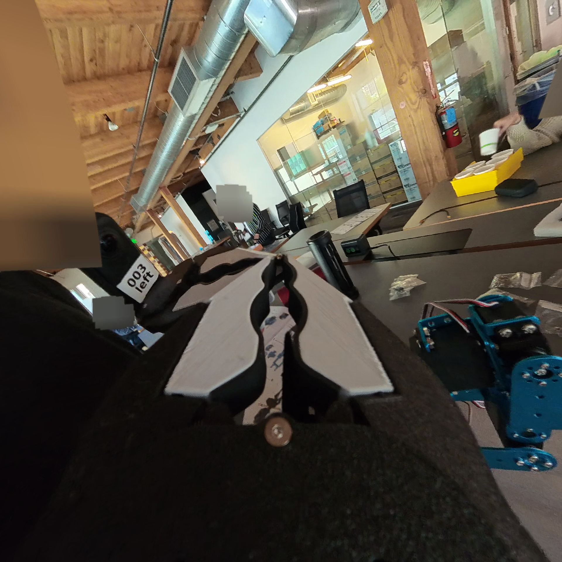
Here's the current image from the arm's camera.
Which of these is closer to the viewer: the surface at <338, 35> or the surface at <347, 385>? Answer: the surface at <347, 385>
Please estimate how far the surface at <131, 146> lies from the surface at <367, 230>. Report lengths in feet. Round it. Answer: about 14 feet
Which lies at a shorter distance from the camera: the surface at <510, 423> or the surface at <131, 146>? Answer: the surface at <510, 423>
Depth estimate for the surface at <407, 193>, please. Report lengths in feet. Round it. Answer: about 13 feet
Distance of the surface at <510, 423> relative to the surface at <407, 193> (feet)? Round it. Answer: about 15 feet
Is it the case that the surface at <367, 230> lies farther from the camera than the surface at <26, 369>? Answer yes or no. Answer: yes
